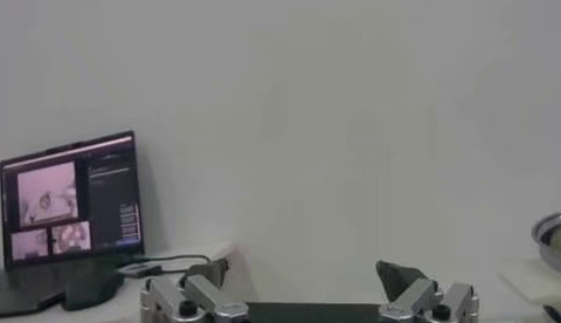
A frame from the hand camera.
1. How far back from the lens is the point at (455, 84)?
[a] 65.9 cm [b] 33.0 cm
[a]
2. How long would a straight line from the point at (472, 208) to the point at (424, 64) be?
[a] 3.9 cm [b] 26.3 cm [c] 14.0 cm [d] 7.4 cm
[b]
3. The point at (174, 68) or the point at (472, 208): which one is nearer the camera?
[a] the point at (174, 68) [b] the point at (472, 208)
[b]
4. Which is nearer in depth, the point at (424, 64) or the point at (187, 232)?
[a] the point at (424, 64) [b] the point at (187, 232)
[a]
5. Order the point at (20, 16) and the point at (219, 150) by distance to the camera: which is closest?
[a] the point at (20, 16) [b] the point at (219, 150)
[b]
